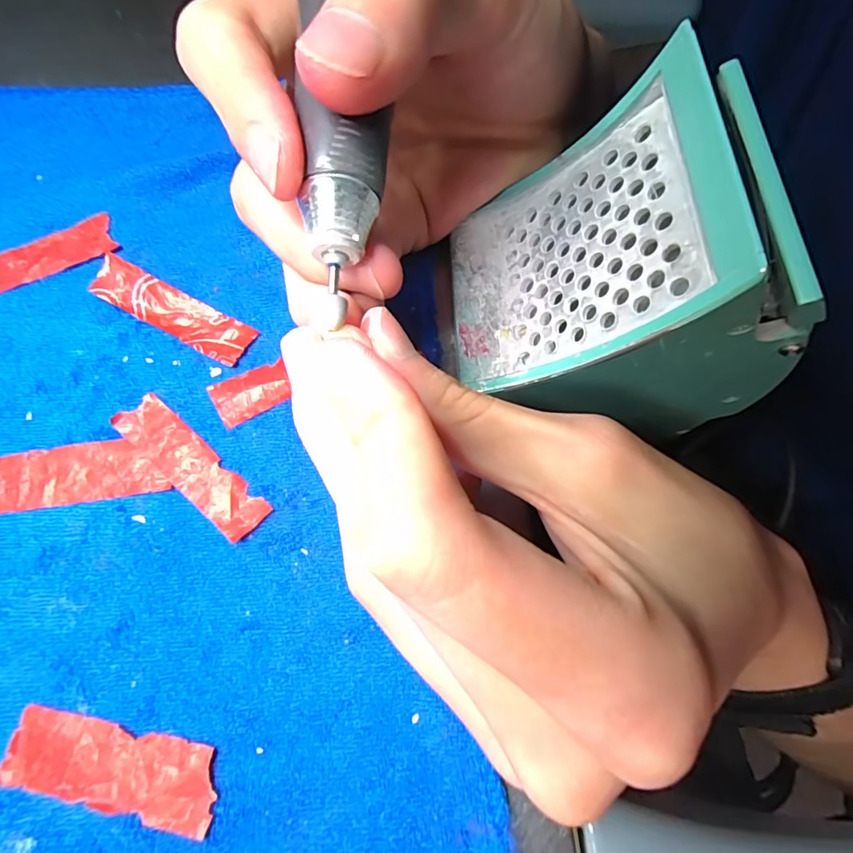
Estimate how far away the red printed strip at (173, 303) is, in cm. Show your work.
Edge pixels: (98, 272), (245, 350)
Actual size ≈ 5.9 cm
Size in the image = sqrt((245 - 98)^2 + (350 - 272)^2) = 166 px
Focal length ≈ 480 px
Distance from the camera = focal length * actual size / size in the image = 480 * 5.9 / 166 = 17.1 cm
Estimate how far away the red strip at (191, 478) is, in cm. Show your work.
Edge pixels: (132, 410), (255, 529)
Actual size ≈ 5.5 cm
Size in the image = sqrt((255 - 132)^2 + (529 - 410)^2) = 171 px
Distance from the camera = focal length * actual size / size in the image = 480 * 5.5 / 171 = 15.4 cm
